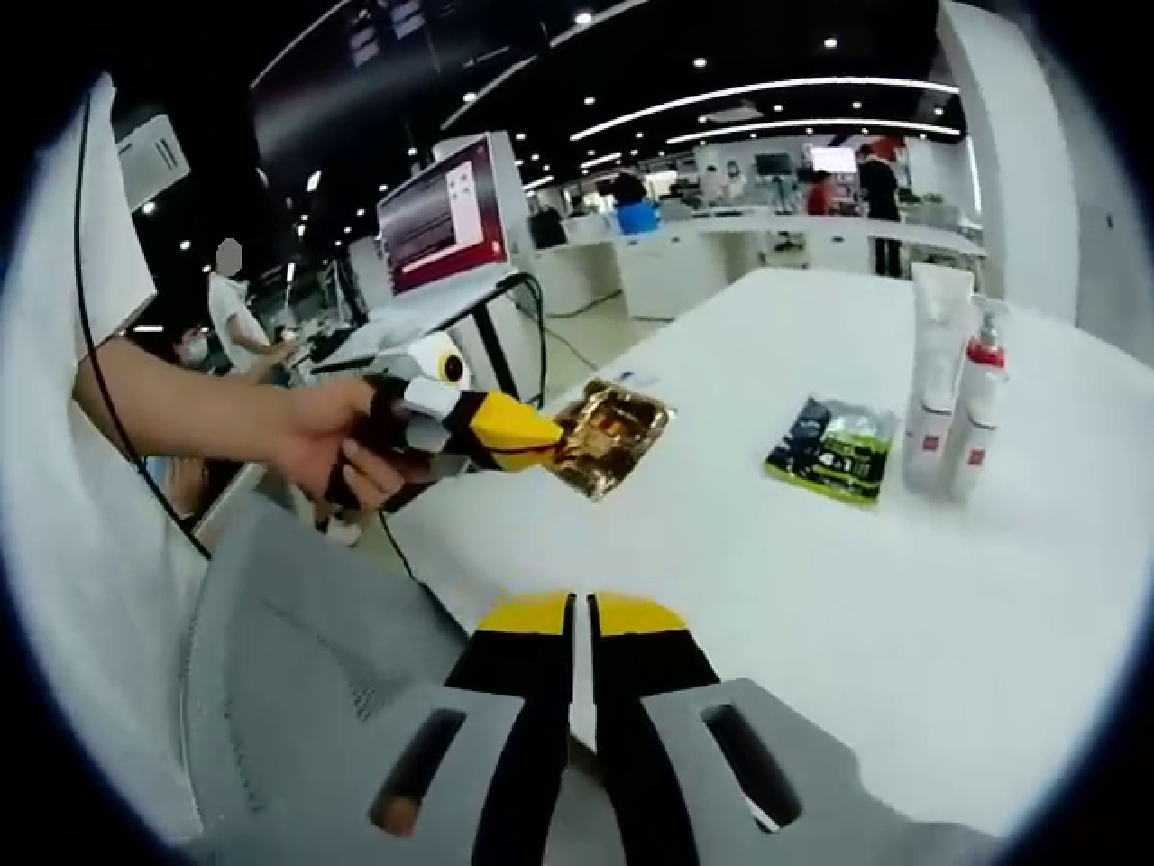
the gold foil sachet @ (615, 423) - width - 6cm
the gold foil sachet @ (615, 423) depth estimate - 20cm
